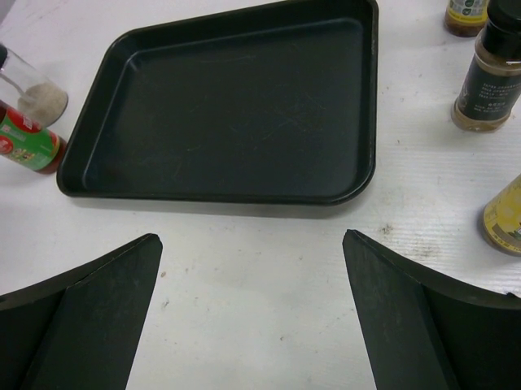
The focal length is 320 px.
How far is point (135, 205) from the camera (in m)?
0.338
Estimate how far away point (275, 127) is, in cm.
31.8
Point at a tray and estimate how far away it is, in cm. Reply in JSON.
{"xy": [247, 106], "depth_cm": 34.1}
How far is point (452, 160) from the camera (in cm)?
25.5
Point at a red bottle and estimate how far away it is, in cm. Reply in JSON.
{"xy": [28, 144], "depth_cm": 35.6}
